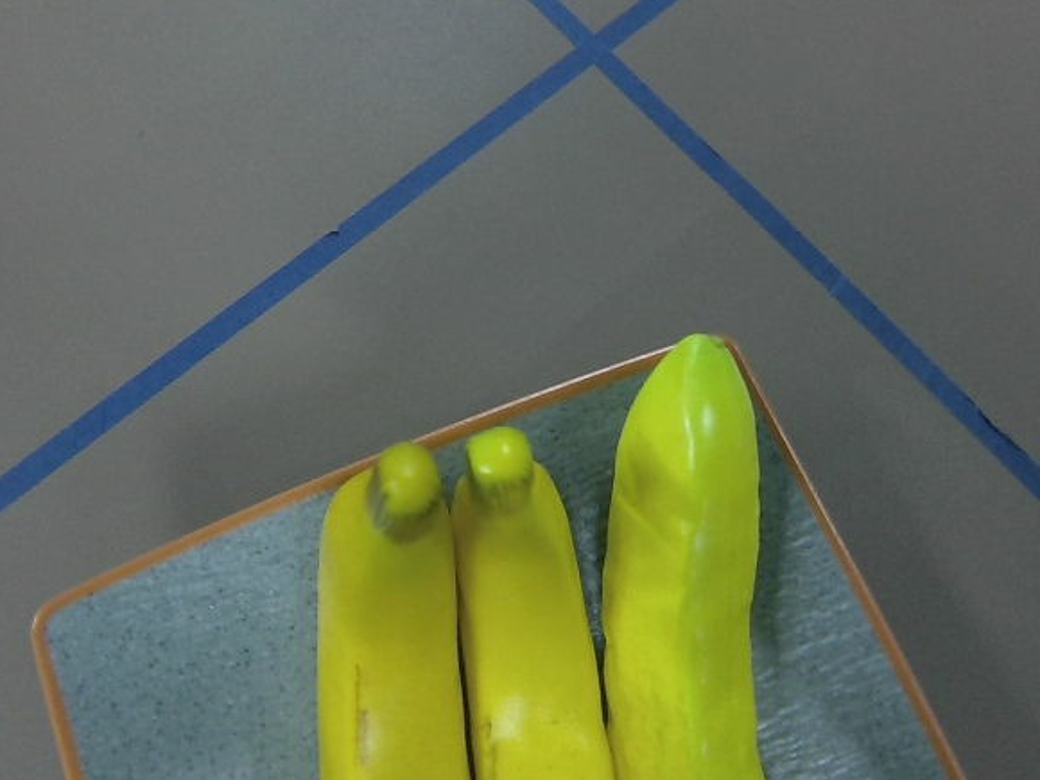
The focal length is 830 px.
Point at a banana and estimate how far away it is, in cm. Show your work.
Pixel: (391, 727)
Endpoints: (319, 619), (455, 616)
Apparent size = √((455 - 319)² + (619 - 616)²) = 136 px
Physical size ≈ 3.3 cm
Depth = focal length × physical size / apparent size = 830 × 3.3 / 136 = 20.1 cm
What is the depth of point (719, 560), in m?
0.210
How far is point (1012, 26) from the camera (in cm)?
36.4
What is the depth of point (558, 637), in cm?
20.3
